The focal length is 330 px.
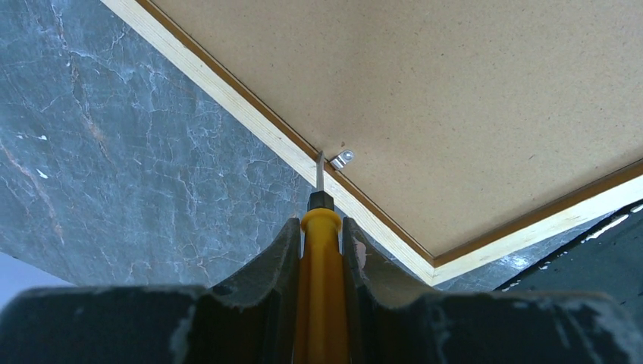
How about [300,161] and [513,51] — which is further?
[300,161]

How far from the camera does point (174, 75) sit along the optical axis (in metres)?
0.209

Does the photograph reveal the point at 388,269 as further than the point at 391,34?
No

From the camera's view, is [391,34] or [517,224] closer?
[391,34]

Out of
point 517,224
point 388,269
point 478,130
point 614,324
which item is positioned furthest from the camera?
point 517,224

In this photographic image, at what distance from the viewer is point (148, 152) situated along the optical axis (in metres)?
0.253

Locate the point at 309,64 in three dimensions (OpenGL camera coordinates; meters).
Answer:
(-0.009, 0.065, -0.178)

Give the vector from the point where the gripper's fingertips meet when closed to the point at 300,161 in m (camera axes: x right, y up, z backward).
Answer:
(-0.014, 0.032, -0.058)

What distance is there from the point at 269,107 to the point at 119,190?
0.180 meters

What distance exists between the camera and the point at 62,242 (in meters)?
0.355

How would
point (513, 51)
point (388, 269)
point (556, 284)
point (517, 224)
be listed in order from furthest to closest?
point (556, 284) > point (517, 224) > point (513, 51) > point (388, 269)

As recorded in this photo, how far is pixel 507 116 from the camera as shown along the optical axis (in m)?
0.171

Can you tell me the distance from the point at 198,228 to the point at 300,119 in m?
0.158

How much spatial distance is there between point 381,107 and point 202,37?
10.8 cm

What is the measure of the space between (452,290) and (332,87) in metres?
0.192

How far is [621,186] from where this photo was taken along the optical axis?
0.563 ft

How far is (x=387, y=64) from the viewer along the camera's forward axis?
0.554 ft

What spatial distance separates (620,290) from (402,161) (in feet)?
0.600

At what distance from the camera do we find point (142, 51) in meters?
0.204

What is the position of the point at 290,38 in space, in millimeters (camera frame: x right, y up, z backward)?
(-19, 76, -172)

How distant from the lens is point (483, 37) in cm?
15.3

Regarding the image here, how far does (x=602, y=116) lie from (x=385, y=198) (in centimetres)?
12.2

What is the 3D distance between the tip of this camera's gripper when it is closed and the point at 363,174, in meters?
0.072

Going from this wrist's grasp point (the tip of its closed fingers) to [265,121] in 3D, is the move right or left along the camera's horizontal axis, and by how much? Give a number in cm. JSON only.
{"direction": "left", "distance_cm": 3.5}

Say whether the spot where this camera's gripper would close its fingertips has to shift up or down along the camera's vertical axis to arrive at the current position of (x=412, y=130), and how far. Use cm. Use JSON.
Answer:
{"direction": "up", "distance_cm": 4.8}

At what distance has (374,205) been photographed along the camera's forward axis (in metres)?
0.224

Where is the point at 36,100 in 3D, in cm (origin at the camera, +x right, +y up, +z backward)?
(-22.0, 6.3, -24.6)
